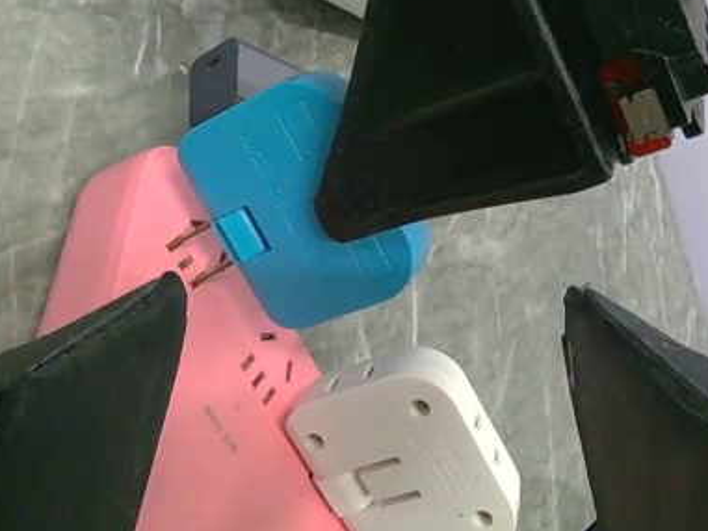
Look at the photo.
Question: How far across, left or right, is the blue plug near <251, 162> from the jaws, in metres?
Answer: 0.034 metres left.

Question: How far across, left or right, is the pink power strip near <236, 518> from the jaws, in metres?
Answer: 0.037 metres left.

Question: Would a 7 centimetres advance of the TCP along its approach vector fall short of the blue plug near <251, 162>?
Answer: No.

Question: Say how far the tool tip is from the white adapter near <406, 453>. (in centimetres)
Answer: ~7.6 centimetres.

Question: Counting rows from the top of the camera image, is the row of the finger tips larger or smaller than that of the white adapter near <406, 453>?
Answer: Smaller.

